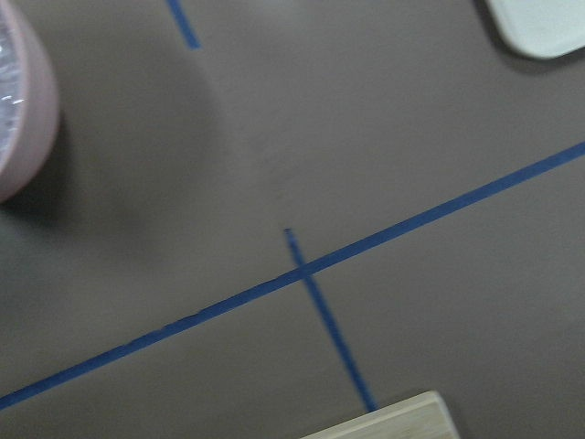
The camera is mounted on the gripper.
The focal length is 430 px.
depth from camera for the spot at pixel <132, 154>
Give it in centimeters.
34.5 centimeters

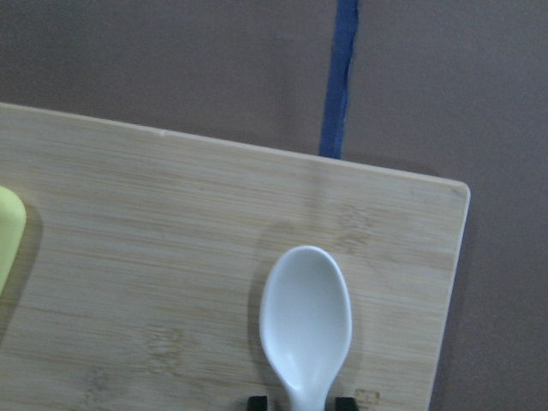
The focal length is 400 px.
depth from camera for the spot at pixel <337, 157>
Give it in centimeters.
16.8 centimeters

